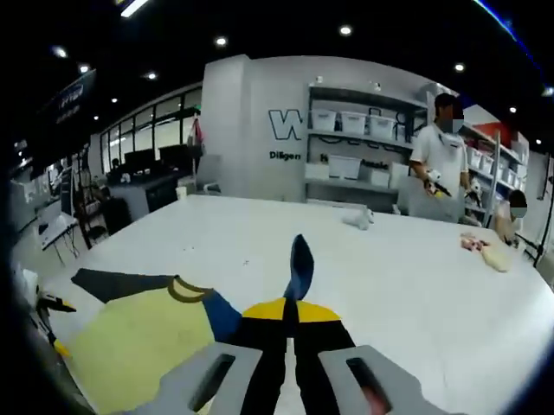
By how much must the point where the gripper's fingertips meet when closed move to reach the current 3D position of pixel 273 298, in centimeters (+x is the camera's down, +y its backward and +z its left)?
(13.3, -26.2, 4.2)

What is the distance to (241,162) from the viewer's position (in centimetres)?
254.0

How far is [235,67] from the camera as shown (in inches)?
77.27

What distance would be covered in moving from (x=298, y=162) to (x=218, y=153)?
118.5 cm

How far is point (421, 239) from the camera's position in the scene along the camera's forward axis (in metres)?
0.66

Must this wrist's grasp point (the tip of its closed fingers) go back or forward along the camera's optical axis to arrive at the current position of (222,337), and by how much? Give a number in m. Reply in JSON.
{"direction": "forward", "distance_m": 0.144}

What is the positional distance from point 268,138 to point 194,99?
203.8cm

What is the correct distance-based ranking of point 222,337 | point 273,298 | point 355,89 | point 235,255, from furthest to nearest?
point 355,89
point 235,255
point 273,298
point 222,337

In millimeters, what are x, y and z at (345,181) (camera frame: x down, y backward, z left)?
(-385, -1965, -655)

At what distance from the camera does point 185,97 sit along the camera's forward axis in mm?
2794

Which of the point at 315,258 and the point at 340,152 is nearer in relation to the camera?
the point at 315,258

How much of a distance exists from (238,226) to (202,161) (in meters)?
2.04

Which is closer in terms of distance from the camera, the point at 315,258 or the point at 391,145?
the point at 315,258

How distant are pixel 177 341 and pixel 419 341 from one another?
485mm

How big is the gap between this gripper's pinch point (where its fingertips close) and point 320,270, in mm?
388

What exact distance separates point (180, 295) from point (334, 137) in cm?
254.6

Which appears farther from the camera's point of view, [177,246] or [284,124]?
[284,124]

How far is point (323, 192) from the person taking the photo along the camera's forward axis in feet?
8.24

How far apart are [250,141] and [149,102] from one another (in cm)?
317.2

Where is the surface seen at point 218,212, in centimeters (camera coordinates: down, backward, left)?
(-2.0, -87.6, 34.4)

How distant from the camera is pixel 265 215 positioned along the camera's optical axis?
853 mm

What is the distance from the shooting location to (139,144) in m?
3.31

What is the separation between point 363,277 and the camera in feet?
1.50

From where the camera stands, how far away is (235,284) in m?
0.42

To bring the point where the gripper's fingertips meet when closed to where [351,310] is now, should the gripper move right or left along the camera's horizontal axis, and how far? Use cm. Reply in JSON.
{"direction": "right", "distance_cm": 13.2}

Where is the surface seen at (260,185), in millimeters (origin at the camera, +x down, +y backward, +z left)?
(-472, -2767, 417)

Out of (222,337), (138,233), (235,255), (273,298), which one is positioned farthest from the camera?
(138,233)
